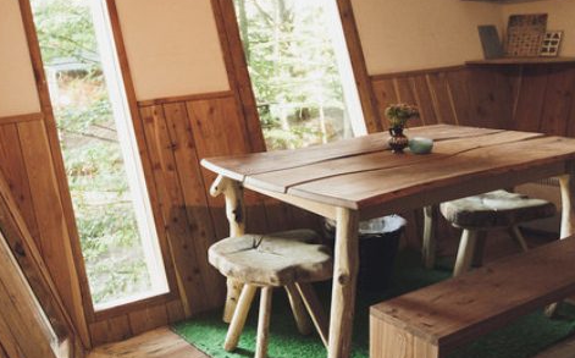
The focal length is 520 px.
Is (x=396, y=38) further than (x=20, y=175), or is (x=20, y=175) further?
(x=396, y=38)

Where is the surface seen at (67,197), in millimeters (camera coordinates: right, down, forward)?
(-1099, 95, 2461)

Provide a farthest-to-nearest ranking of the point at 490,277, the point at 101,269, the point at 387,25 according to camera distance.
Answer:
the point at 387,25 → the point at 101,269 → the point at 490,277

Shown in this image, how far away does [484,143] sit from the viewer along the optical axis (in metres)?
2.68

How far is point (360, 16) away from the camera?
11.7 feet

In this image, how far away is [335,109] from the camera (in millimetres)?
3545

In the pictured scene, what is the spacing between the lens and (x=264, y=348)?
231 centimetres

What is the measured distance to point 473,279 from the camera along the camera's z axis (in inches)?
87.1

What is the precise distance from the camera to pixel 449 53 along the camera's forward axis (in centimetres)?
405

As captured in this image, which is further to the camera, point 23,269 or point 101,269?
point 101,269

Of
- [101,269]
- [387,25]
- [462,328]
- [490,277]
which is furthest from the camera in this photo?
[387,25]

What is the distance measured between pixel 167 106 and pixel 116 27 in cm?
50

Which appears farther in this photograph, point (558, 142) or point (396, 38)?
point (396, 38)

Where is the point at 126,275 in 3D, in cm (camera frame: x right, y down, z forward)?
(-87, 52, 271)

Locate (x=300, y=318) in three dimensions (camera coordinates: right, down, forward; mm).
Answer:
(50, 673, 2615)

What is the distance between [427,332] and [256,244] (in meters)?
0.84

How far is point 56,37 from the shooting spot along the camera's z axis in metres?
2.48

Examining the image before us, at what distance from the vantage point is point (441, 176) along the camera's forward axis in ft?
6.81

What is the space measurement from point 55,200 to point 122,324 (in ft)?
2.41

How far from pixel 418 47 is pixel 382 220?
142 cm

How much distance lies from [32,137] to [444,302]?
193 centimetres

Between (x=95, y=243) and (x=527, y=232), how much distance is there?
295 cm

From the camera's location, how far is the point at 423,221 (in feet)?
12.4
